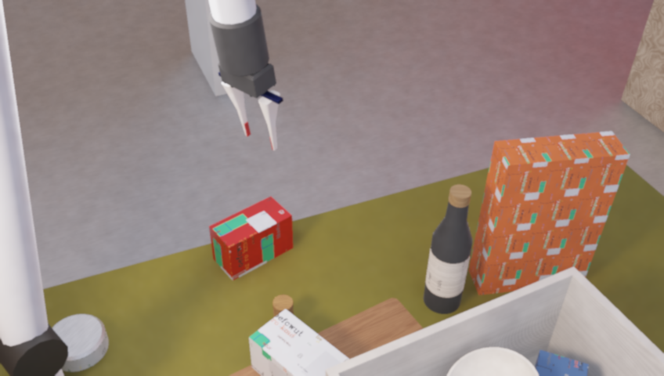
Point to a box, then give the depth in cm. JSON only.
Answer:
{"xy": [251, 237], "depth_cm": 113.7}

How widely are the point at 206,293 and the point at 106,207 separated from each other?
1.21 metres

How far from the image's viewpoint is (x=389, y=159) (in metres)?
2.45

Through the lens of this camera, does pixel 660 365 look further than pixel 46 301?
No

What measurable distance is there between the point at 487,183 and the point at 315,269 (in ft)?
1.07

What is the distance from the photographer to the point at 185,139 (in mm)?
2517

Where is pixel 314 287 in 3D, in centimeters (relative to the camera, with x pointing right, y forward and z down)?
(-2.9, 115.7, 16.3)

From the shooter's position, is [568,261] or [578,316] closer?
[578,316]

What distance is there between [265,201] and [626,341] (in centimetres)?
59.9

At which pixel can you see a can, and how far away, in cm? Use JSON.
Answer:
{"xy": [82, 341], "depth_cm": 102.6}

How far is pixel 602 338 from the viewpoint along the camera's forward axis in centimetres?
93.7

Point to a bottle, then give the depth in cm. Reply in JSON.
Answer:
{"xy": [449, 254], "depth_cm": 103.2}

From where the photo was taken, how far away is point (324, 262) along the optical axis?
1201 millimetres

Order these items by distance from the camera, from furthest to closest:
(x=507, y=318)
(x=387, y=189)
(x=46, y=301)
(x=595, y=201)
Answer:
(x=387, y=189)
(x=46, y=301)
(x=595, y=201)
(x=507, y=318)

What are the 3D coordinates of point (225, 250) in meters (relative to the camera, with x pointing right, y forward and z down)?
(-0.170, 1.131, 0.100)

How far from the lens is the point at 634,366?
895 mm

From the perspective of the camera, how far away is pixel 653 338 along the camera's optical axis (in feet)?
3.57

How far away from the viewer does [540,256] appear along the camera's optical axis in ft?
3.64

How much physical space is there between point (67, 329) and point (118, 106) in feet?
5.79

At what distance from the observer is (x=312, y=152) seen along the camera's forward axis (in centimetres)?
247.1
